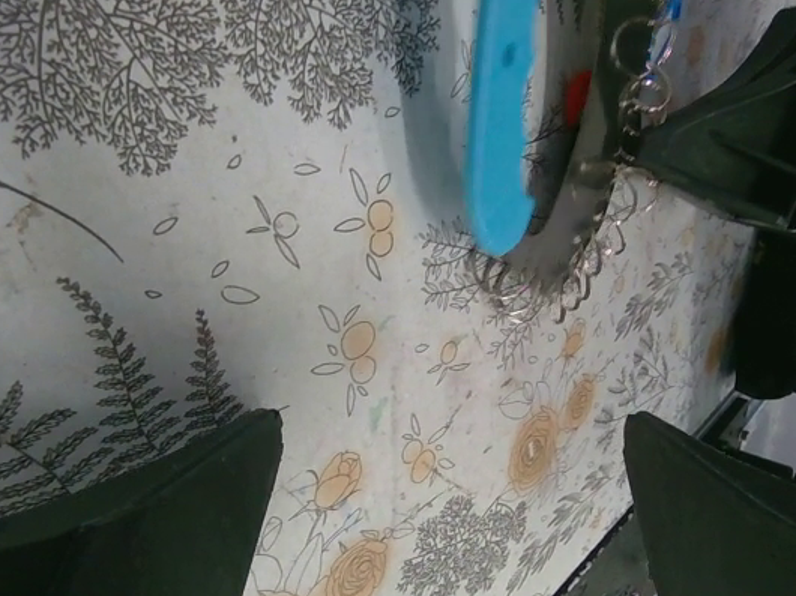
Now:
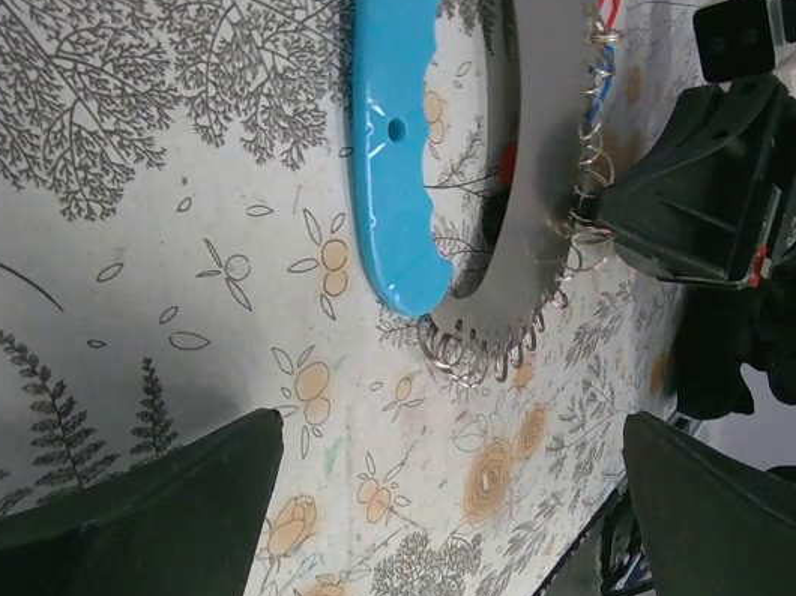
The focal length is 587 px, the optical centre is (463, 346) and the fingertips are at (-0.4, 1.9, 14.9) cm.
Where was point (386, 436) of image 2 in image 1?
[431, 398]
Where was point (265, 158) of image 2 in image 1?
[312, 117]
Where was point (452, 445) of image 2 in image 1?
[498, 411]
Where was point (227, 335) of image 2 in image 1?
[275, 291]
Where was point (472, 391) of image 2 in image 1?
[518, 358]
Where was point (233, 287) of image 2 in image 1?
[281, 244]
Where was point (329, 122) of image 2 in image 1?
[375, 81]
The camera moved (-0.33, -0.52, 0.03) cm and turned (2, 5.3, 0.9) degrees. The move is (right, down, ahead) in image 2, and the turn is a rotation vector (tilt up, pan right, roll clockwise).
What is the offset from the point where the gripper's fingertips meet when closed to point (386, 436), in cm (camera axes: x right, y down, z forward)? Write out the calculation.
In image 1: (431, 398)
Lens distortion: small
With the camera's turn undone = (431, 398) rotated by (-2, -5.3, -0.9) degrees = (377, 420)
Disparity in y = 420 - 436 = -16 px
Pixels from centre = 420 - 346 = 74 px
Depth = (focal length * move down - pixels from centre * move ahead) / disparity = (587 * (-0.52) - 74 * 0.03) / (-16) = (-305.24 - 2.22) / (-16) = -307.46 / (-16) = 19.2 cm
Right of the camera = (x - centre x) * depth / focal length = (386 - 463) * 19.2 / 587 = -2.5 cm
Down from the camera = (y - centre y) * depth / focal length = (436 - 346) * 19.2 / 587 = 2.9 cm
Offset = (right, down, depth) - fingertips = (-2.5, 2.9, 19.2) - (-0.4, 1.9, 14.9) = (-2.1, 1.0, 4.3) cm
Would the fingertips close on that exact spot? no
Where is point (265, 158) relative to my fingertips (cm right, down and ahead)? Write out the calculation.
In image 1: (312, 117)
Lens distortion: small
With the camera's turn undone = (312, 117) rotated by (-2, -5.3, -0.9) degrees = (251, 137)
Disparity in y = 137 - 158 = -21 px
Pixels from centre = 137 - 346 = -209 px
Depth = (focal length * move down - pixels from centre * move ahead) / disparity = (587 * (-0.52) - (-209) * 0.03) / (-21) = (-305.24 - (-6.27)) / (-21) = -298.97 / (-21) = 14.2 cm
Right of the camera = (x - centre x) * depth / focal length = (265 - 463) * 14.2 / 587 = -4.8 cm
Down from the camera = (y - centre y) * depth / focal length = (158 - 346) * 14.2 / 587 = -4.5 cm
Offset = (right, down, depth) - fingertips = (-4.8, -4.5, 14.2) - (-0.4, 1.9, 14.9) = (-4.4, -6.4, -0.7) cm
Would the fingertips close on that exact spot? no
